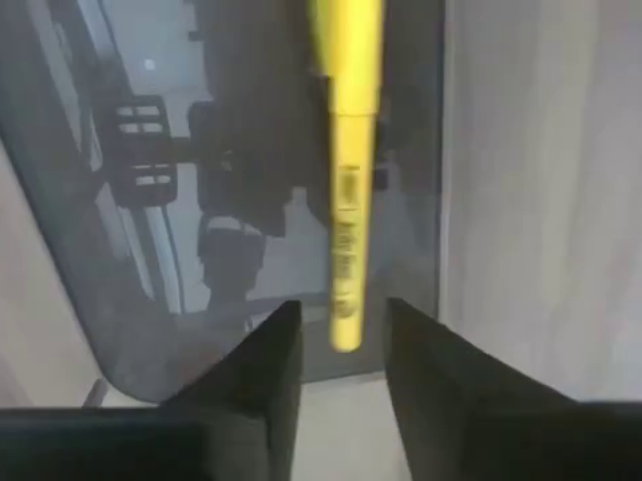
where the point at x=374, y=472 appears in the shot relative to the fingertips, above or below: Below.
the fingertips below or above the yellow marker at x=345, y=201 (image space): Below.
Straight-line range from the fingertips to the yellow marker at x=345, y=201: 1 in.
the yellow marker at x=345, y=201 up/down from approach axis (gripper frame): Up 1 in.
